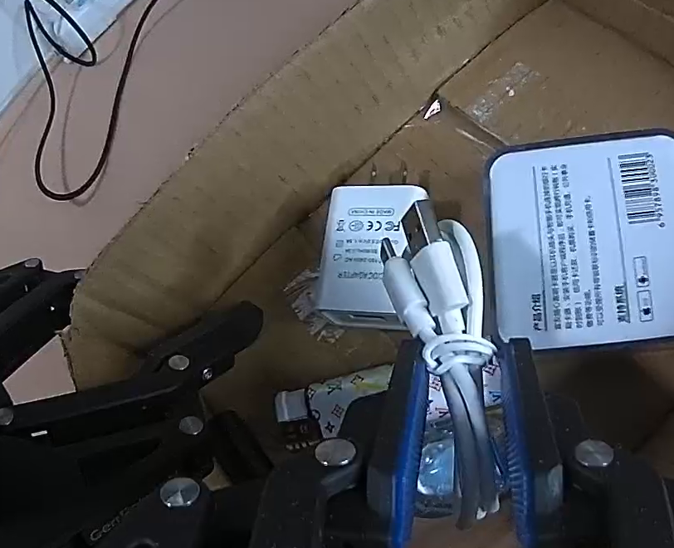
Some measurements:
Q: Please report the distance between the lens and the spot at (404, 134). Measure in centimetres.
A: 21.1 centimetres.
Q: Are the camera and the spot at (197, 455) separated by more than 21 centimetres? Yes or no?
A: No.
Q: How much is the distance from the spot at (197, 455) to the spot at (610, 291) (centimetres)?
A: 12.9 centimetres.
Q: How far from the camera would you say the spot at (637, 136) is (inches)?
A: 5.5 inches.
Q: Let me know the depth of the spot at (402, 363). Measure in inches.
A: 4.3 inches.
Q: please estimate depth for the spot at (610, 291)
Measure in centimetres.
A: 13.4 centimetres.
